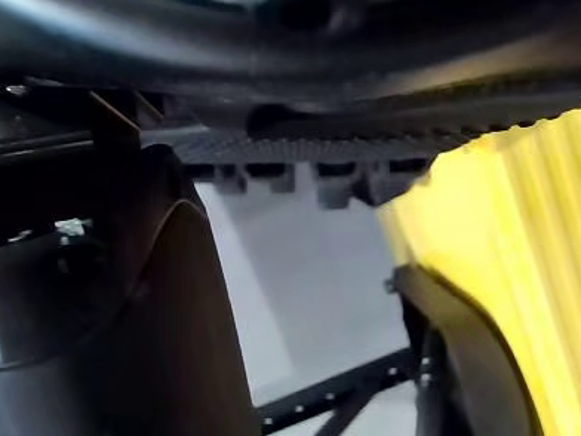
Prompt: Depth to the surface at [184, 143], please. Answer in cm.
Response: around 8.3 cm

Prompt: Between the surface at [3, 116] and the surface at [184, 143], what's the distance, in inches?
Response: around 1.2 in

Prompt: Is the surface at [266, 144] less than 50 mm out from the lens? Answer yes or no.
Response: no

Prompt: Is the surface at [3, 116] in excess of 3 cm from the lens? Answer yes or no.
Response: yes

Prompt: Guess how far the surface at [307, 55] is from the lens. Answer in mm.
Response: around 56 mm

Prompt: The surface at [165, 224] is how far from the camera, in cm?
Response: around 6.6 cm

